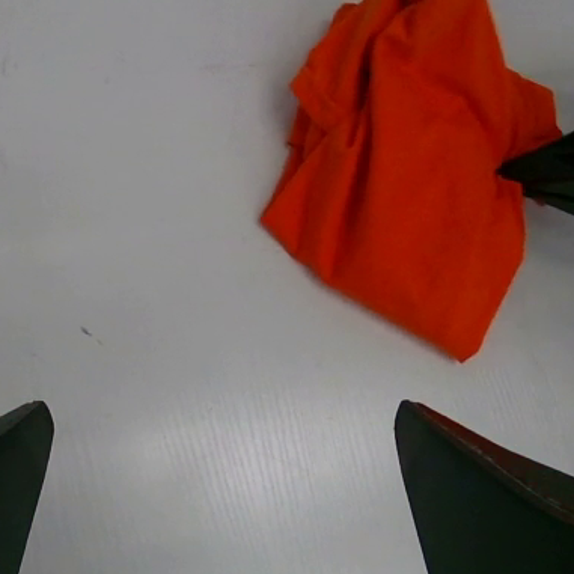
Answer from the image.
### How far ahead, along the approach direction, is the shirt located at (406, 172) from the gripper fingers? [cm] Reply in plain English.
22.5 cm along the approach axis.

### For alignment with the shirt located at (406, 172), is a rightward move of the end effector required?
yes

